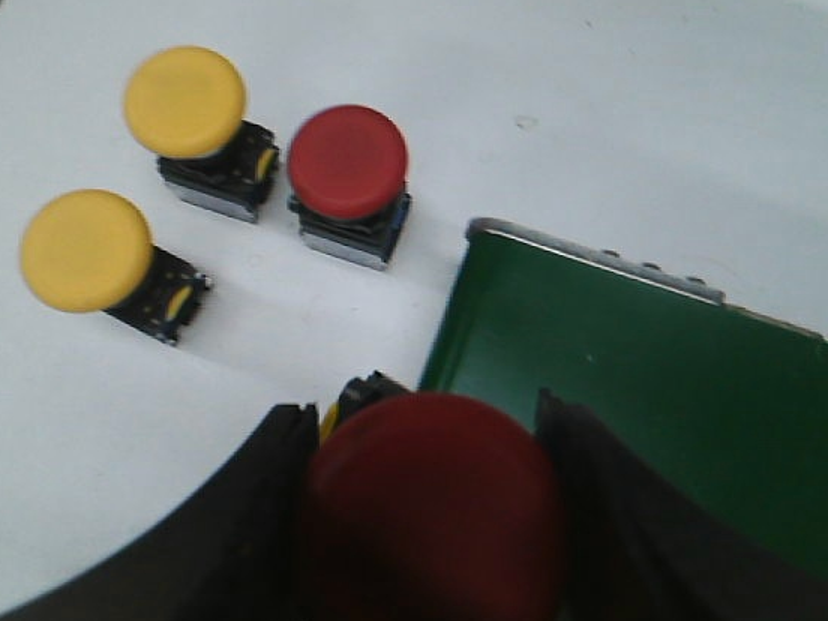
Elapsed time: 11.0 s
Query: How about the yellow button near (185,104), does it exceed 1.7 centimeters across?
Result: Yes
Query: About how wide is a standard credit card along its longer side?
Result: A standard credit card is about 8.56 cm along its longer side.
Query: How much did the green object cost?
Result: I can't tell its price from the photo.
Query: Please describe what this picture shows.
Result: A close view of a white surface with yellow and red round-topped push buttons on dark bases, a green tray-like object on the right, and a blurry dark gripper holding something red at the bottom.
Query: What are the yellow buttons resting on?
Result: A white surface.
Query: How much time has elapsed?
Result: 11.0 s
